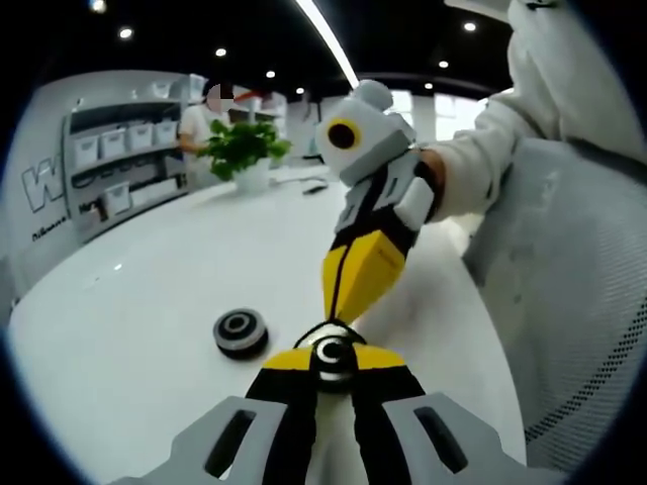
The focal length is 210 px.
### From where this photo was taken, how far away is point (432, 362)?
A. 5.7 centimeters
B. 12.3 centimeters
B

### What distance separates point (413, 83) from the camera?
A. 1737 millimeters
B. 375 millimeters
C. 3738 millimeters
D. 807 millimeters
C

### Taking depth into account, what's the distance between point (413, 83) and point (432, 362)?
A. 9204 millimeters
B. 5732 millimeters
B

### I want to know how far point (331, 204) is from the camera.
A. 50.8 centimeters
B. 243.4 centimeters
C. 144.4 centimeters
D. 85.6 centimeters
A

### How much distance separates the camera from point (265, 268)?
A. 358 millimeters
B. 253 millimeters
B

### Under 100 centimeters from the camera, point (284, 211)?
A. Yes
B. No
A

